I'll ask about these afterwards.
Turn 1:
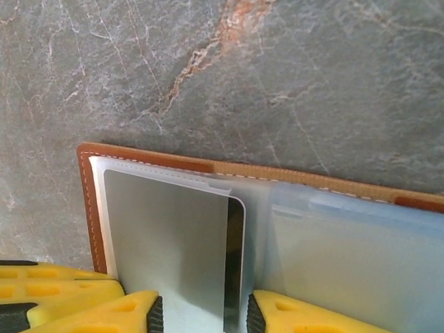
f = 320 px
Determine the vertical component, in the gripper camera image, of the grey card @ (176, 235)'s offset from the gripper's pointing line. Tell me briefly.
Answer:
Roughly 1.5 centimetres up.
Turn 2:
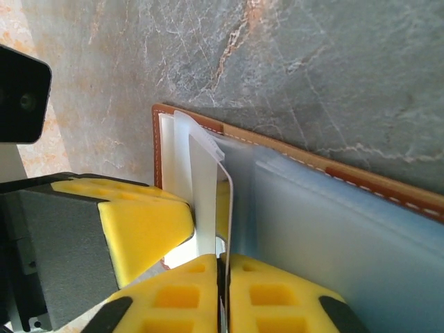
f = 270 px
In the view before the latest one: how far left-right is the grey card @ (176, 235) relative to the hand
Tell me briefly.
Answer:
For the grey card @ (176, 235): 0.9 centimetres left.
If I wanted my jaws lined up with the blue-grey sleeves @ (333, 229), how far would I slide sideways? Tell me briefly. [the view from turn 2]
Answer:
For the blue-grey sleeves @ (333, 229): 2.6 centimetres right.
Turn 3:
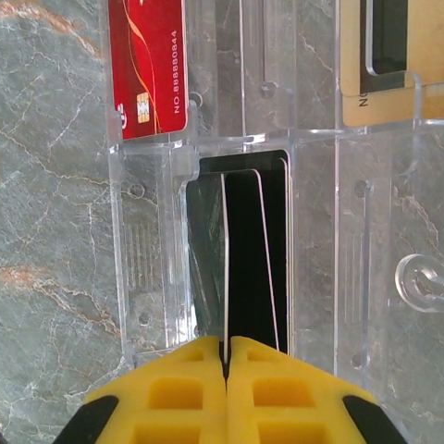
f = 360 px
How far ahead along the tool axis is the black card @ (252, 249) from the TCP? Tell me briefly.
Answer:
That'd be 2.0 centimetres.
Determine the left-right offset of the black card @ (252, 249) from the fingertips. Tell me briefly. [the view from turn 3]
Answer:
Roughly 0.7 centimetres right for the black card @ (252, 249).
